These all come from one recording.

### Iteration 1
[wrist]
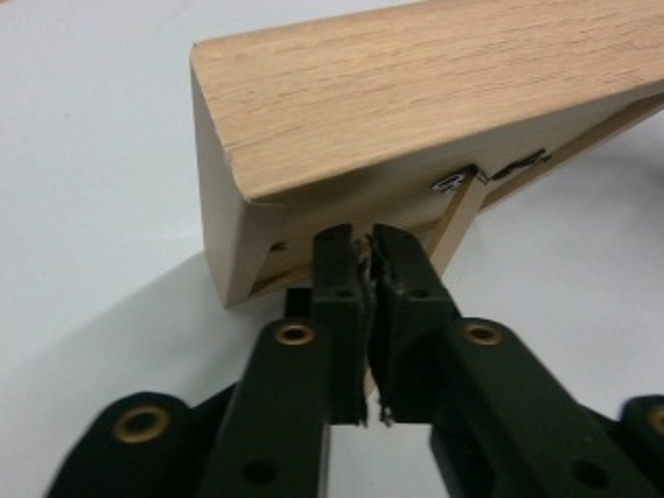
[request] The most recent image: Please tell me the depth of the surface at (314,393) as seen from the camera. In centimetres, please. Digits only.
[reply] 6

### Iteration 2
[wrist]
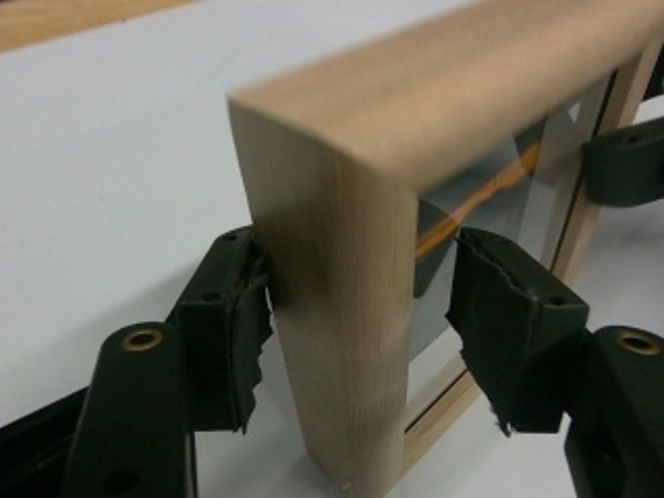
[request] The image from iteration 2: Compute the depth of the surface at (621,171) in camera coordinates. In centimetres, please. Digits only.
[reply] 13
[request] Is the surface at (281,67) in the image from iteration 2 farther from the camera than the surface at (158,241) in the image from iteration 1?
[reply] Yes.
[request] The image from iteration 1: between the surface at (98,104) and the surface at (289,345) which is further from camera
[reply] surface at (98,104)
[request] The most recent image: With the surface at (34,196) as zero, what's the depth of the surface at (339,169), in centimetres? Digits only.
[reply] -13
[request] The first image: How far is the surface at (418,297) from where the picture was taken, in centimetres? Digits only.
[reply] 8
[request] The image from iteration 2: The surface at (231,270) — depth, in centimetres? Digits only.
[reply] 8
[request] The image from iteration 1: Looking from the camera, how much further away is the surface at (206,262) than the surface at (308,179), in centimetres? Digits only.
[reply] 12
